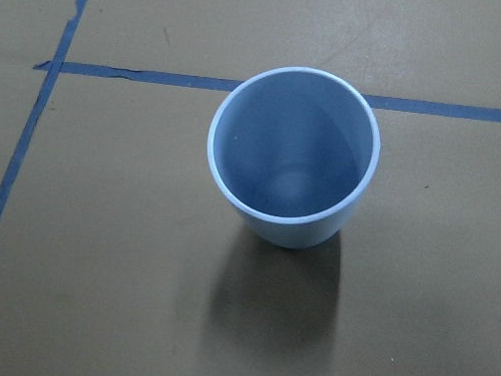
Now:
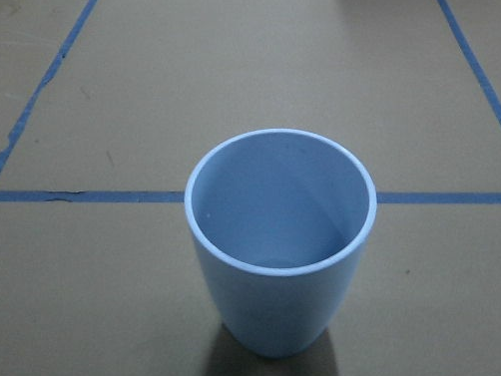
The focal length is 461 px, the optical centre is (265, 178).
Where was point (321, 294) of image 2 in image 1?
[317, 229]
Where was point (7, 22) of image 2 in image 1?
out of view
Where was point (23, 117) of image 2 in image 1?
out of view
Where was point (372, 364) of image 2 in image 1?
[371, 264]
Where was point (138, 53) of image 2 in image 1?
out of view
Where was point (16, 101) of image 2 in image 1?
out of view
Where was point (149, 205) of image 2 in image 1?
[199, 91]
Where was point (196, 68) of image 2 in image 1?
out of view
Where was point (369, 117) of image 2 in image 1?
[436, 7]
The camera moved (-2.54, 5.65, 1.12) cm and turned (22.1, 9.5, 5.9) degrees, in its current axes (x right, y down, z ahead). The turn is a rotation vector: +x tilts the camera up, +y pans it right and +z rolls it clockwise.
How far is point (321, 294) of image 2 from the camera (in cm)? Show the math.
In image 1: (317, 229)
Lens distortion: small
With the camera's turn undone = (317, 229) rotated by (-22.1, -9.5, -5.9) degrees = (257, 424)
Parallax in y = 424 − 294 = 130 px
Pixels from centre = 424 − 178 = 246 px
Depth = (focal length × move down − pixels from centre × move ahead) ÷ parallax = (461 × 5.65 − 246 × 1.12) ÷ 130 = (2604.65 − 275.52) ÷ 130 = 2329.13 ÷ 130 = 17.9 cm
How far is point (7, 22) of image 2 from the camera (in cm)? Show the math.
In image 1: out of view, so can't triangulate
Estimated depth ≈ 49.7 cm
